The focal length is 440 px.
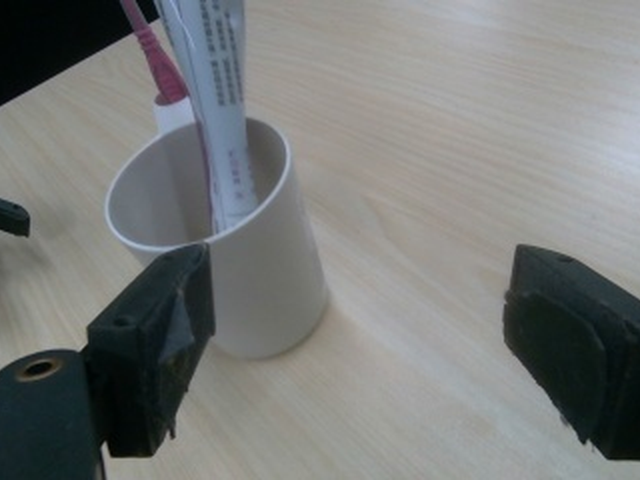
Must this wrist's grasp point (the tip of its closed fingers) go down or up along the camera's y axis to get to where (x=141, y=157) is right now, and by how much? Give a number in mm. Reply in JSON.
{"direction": "up", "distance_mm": 42}

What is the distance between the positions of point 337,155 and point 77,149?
0.796ft

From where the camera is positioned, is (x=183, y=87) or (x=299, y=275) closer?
(x=299, y=275)

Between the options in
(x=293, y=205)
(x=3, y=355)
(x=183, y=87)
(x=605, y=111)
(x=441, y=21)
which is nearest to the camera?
(x=293, y=205)

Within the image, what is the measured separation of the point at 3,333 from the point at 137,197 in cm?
16.5

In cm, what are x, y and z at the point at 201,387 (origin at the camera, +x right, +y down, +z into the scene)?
(-6.0, 7.5, 22.0)

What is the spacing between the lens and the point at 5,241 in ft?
1.071

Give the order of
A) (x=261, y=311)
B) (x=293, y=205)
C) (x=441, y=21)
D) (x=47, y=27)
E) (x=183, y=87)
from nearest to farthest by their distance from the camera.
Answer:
(x=293, y=205) → (x=261, y=311) → (x=183, y=87) → (x=441, y=21) → (x=47, y=27)

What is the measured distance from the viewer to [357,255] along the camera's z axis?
0.830ft

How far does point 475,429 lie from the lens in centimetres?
18.3

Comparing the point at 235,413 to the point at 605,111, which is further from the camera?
the point at 605,111

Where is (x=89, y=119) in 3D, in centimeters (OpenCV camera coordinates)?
(-22.3, -11.7, 41.7)

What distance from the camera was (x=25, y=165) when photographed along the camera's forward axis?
389 mm

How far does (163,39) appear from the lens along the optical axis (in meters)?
0.503

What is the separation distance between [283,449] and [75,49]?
1.998 feet

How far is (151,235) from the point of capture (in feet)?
0.624

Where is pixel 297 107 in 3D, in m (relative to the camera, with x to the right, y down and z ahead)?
(-0.019, -0.111, 0.362)

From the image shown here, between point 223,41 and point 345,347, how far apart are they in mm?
148

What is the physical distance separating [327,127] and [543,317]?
275 mm

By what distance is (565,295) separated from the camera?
0.079 meters

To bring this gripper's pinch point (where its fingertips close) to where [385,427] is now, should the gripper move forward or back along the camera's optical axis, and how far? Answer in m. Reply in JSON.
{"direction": "forward", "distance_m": 0.079}

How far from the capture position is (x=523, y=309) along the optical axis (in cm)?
9.0

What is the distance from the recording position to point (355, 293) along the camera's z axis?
0.779 ft

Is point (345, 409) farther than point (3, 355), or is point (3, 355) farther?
point (3, 355)

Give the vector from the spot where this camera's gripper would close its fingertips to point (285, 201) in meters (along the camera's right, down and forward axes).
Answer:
(-0.022, -0.021, 0.049)

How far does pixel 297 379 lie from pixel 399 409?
0.166 feet

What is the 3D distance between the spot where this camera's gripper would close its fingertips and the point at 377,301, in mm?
124
